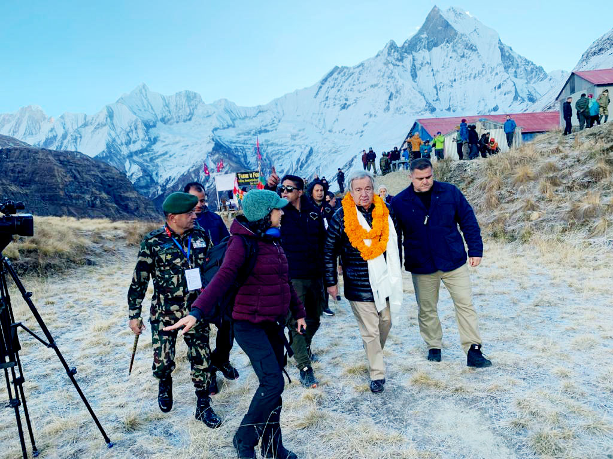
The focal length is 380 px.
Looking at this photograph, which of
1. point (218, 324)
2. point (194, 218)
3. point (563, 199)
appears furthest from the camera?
point (563, 199)

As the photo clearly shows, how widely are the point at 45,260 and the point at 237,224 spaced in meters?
11.6

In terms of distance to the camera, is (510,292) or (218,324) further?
(510,292)

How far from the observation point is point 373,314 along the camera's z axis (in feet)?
11.4

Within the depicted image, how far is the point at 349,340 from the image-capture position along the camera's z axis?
504 centimetres

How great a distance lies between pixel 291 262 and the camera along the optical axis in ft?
13.4

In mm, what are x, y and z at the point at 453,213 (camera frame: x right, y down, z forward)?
(1506, -163, 3863)

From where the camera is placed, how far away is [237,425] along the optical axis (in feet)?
10.2

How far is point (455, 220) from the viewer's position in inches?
155

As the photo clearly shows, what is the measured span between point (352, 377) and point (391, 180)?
68.9 feet

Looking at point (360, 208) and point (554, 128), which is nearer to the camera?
point (360, 208)

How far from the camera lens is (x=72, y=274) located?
1148 centimetres

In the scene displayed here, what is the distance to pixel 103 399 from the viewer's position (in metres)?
3.80

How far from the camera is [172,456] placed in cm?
272

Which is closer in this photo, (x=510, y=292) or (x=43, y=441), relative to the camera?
(x=43, y=441)

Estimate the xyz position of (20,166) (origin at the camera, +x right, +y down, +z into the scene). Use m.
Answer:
(-55.12, -12.18, 72.69)

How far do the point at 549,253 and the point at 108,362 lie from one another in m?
9.08

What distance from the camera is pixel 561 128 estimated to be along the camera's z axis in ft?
57.4

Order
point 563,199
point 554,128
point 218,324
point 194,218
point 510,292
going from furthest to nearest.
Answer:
point 554,128 > point 563,199 > point 510,292 > point 194,218 > point 218,324

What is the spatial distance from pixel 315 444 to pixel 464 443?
1061mm

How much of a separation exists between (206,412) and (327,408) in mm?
1035

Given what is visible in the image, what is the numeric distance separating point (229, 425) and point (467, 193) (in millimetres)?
14353

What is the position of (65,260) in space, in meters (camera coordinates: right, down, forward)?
(-7.69, 0.98, 12.02)
